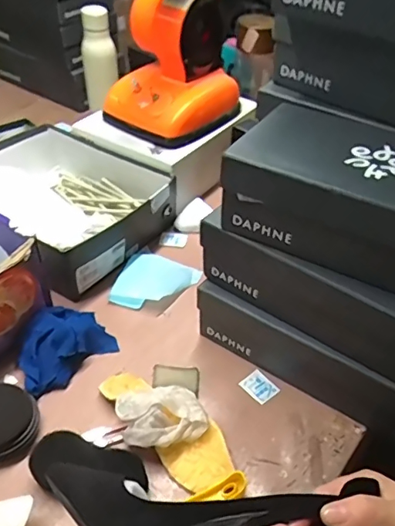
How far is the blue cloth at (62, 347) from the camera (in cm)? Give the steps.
Opposite edges: (24, 388), (106, 331)
Real span ≈ 13.3 cm
Apparent span = sqrt((106 - 24)^2 + (388 - 331)^2) = 100 px
Focal length ≈ 510 px
Distance = focal length * real span / apparent span = 510 * 13.3 / 100 = 67.8 cm
